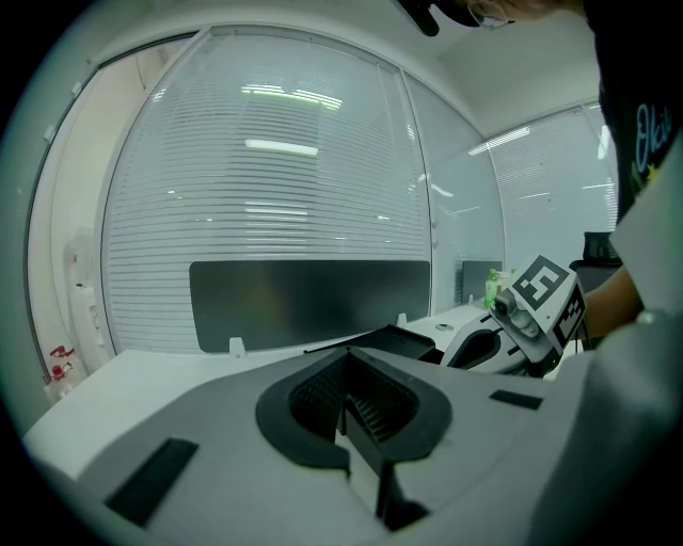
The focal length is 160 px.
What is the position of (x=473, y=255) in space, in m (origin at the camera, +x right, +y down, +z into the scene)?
(0.821, -0.082, 0.863)

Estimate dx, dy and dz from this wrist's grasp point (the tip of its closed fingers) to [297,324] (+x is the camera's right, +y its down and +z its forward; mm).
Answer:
(-138, 102, 309)

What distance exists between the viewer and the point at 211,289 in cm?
32.7

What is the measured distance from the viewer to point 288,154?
43.3cm

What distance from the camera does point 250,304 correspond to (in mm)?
367

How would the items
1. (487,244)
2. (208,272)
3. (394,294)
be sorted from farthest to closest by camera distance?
1. (487,244)
2. (394,294)
3. (208,272)

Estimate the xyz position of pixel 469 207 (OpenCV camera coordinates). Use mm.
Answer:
(801, -392, 846)

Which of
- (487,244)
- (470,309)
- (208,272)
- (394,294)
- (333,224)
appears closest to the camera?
(208,272)

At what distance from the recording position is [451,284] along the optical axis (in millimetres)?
758

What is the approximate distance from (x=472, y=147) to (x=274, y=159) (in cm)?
157.6

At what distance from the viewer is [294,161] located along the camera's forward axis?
0.442 m

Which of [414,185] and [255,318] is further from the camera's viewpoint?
[414,185]

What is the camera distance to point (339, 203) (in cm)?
50.7

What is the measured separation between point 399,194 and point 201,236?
700 millimetres

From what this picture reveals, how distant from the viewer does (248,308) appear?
1.200ft

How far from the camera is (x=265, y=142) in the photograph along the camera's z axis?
40.1 centimetres

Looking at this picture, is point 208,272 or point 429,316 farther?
point 429,316

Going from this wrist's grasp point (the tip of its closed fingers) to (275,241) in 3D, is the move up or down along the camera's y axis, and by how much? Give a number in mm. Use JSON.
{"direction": "up", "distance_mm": 130}

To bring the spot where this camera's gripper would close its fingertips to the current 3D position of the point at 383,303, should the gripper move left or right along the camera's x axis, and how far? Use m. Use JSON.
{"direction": "right", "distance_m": 0.127}

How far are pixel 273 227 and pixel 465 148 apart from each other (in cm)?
147.8

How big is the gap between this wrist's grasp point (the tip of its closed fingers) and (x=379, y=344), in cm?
25.4

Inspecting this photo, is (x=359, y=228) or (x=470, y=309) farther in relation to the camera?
(x=470, y=309)

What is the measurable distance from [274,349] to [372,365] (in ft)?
1.351

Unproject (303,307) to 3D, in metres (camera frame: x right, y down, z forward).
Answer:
(-0.111, 0.108, 0.425)

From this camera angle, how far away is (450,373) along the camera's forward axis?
0.055 meters

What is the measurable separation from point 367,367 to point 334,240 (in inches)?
17.53

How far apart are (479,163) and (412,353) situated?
1650mm
